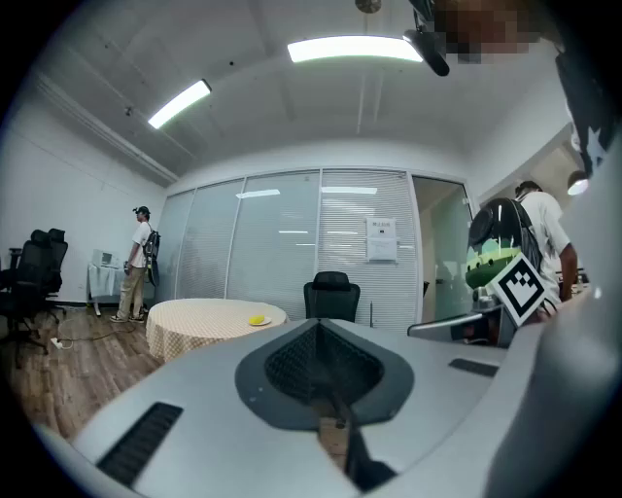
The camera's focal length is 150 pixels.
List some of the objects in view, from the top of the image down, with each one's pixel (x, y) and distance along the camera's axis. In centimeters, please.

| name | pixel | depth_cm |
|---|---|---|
| white paper sign | [381, 235] | 146.7 |
| black office chair | [330, 294] | 128.8 |

